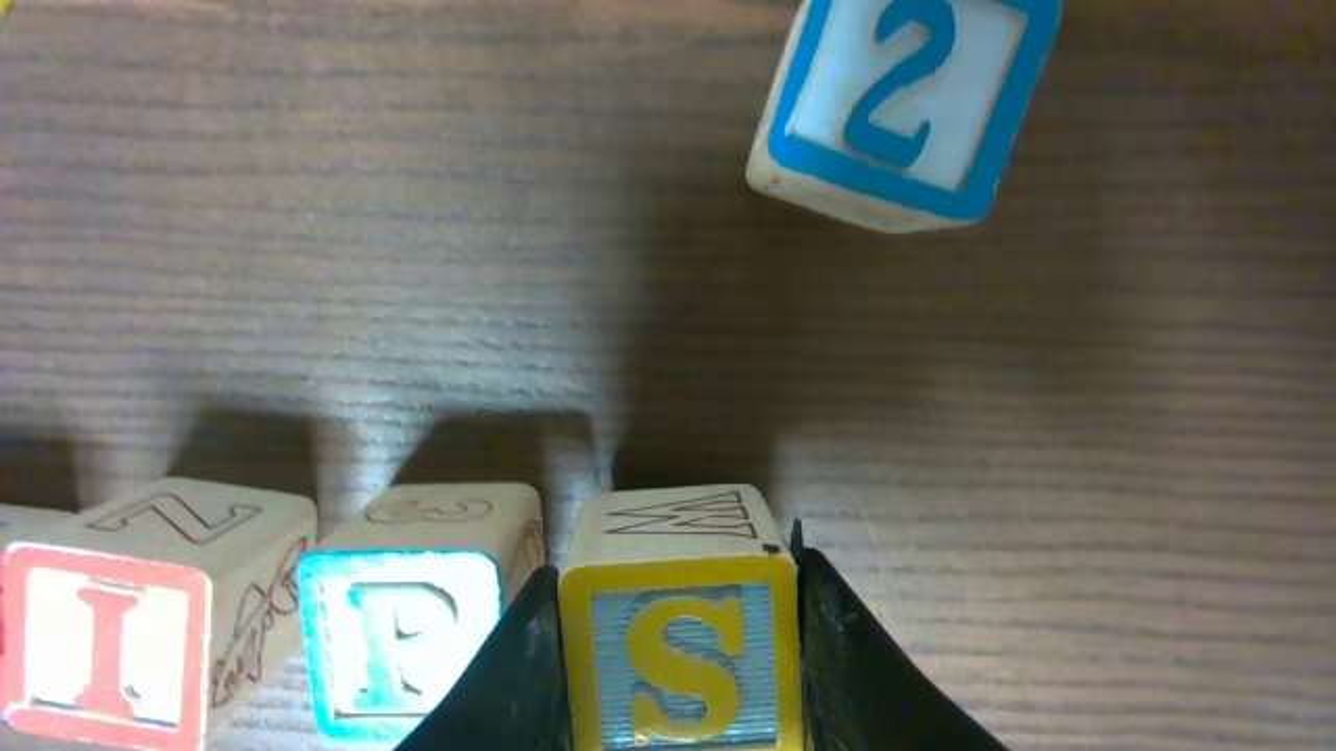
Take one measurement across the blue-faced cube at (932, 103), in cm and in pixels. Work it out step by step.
True size ≈ 3.1 cm
Opposite edges: (783, 54), (1017, 132)
Size in pixels = √((1017 - 783)² + (132 - 54)²) = 247 px
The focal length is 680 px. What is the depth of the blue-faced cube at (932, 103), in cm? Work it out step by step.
Distance = focal length × true size / size in pixels = 680 × 3.1 / 247 = 8.5 cm
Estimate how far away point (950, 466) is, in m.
0.121
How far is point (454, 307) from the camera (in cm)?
11.9
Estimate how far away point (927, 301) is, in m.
0.117
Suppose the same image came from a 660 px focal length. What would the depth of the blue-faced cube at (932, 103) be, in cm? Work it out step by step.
Distance = focal length × true size / size in pixels = 660 × 3.1 / 247 = 8.3 cm
